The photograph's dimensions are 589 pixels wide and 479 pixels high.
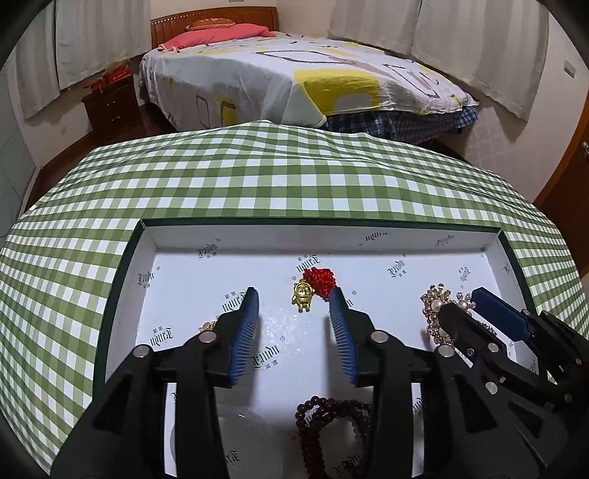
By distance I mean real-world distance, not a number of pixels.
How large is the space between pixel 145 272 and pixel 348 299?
5.90 inches

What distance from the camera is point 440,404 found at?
0.145 feet

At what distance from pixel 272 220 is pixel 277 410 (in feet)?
0.394

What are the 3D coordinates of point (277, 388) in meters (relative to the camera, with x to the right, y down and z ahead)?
(-0.010, 0.089, 0.112)

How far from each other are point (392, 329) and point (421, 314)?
0.028m

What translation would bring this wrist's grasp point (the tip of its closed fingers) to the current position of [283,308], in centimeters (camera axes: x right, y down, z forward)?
(-0.7, 1.1, 1.2)

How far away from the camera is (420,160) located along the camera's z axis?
31.5 cm

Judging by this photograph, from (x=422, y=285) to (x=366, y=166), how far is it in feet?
0.441

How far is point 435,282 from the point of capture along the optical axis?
15.9cm

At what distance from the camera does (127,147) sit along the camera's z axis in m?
0.307

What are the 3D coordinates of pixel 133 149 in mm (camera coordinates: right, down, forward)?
(-285, -156, 302)

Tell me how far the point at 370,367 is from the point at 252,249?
0.121m

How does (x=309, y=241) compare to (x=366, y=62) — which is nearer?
(x=309, y=241)

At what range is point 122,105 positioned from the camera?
1157 millimetres

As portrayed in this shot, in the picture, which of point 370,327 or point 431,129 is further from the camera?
point 431,129

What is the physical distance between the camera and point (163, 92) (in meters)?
0.884

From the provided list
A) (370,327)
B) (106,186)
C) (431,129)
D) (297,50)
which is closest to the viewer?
(370,327)

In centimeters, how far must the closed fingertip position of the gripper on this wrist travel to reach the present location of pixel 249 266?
4.6

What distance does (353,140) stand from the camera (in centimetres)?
32.9

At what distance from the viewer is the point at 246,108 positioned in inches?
15.90

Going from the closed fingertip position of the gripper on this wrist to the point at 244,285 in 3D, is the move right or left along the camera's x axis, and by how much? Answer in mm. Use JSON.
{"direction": "left", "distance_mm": 34}

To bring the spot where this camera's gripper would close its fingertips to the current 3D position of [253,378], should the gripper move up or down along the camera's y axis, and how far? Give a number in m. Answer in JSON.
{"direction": "down", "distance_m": 0.049}

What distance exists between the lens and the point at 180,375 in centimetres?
5.6

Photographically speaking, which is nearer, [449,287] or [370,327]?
[370,327]

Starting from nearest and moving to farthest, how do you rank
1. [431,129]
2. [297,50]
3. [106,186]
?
[106,186] < [297,50] < [431,129]

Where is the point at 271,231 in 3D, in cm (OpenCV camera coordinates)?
(-1.6, -0.5, 15.3)

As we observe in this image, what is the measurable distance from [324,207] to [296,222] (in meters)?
0.061
